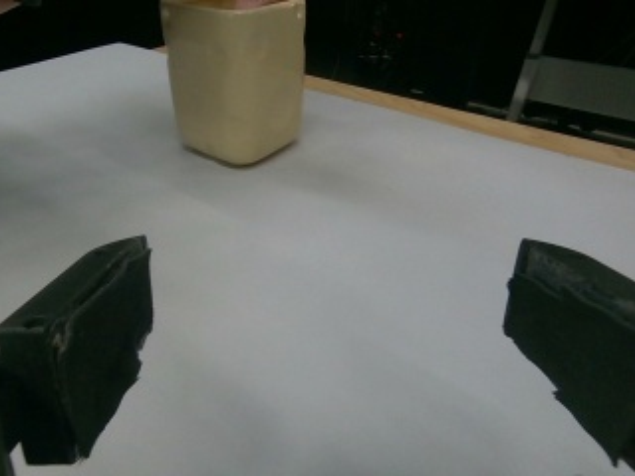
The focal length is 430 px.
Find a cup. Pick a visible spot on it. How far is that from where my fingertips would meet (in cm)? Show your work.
Where the fingertips would meet: pixel (319, 262), depth ≈ 11.2 cm
Cup: pixel (235, 38), depth ≈ 27.0 cm
Ahead = object depth − fingertip depth = 27.0 − 11.2 = 15.8 cm
Right of the fingertips ≈ -4.0 cm
Down from the fingertips ≈ -13.2 cm
Straight-line distance = √(ahead² + right² + down²) = √(15.8² + (-4.0)² + (-13.2)²) = 21.0 cm
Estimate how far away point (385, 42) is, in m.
1.818
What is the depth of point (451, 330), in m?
0.207
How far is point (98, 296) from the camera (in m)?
0.070
